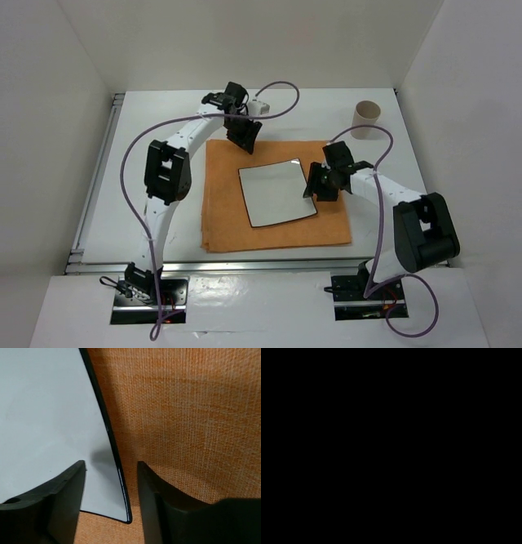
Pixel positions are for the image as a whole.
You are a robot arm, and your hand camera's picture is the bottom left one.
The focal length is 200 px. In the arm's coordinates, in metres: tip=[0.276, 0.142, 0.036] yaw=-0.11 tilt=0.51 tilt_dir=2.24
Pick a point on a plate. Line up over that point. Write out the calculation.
Plate: at (19, 406)
Going straight down, the gripper lands at: (114, 460)
Gap right in the image ≈ -0.081 m
Gap up in the image ≈ 0.034 m
Image right, in the arm's axes = (cos(yaw), sin(yaw)) = (cos(-0.11), sin(-0.11)) = (0.994, -0.110)
Image up, in the arm's axes = (-sin(yaw), cos(yaw)) = (0.110, 0.994)
Move = gap right * image right + gap up * image up = -0.081 * (0.994, -0.110) + 0.034 * (0.110, 0.994) = (-0.077, 0.043) m
Goal = tip + move = (0.276, 0.142) + (-0.077, 0.043) = (0.199, 0.185) m
Distance to move = sqrt((-0.077)^2 + 0.043^2) = 0.088 m
Lined up before the move (within 0.02 m)? 0.088 >= 0.02, so no
